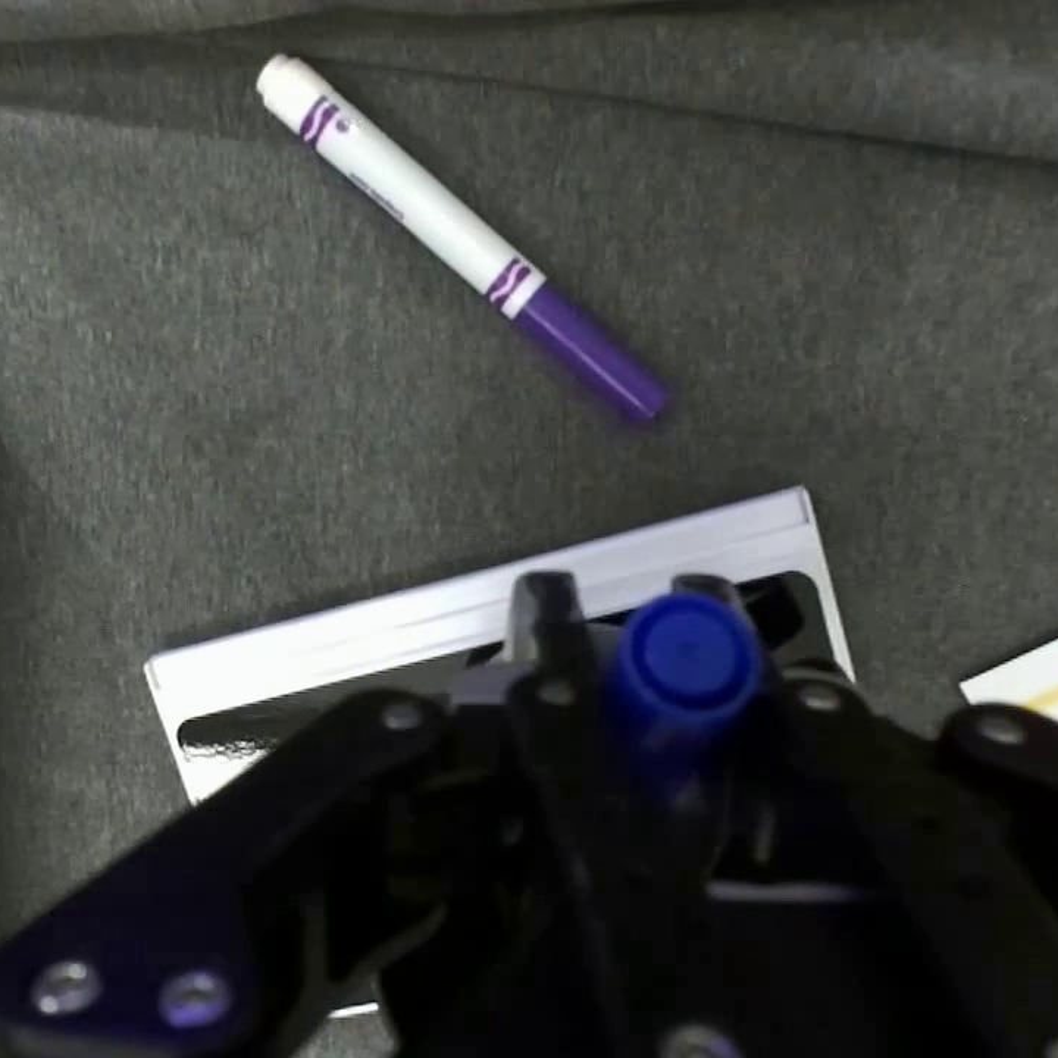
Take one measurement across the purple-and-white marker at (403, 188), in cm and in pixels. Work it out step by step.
True size ≈ 13.7 cm
Endpoints: (264, 66), (659, 414)
Apparent size = √((659 - 264)² + (414 - 66)²) = 526 px
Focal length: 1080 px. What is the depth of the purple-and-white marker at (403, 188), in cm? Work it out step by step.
Distance from the camera = focal length · true size / apparent size = 1080 · 13.7 / 526 = 28.1 cm
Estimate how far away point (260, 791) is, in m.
0.106
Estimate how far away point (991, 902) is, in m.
0.086
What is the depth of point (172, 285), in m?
0.310
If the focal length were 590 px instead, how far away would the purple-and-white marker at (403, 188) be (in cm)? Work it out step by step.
Distance from the camera = focal length · true size / apparent size = 590 · 13.7 / 526 = 15.4 cm
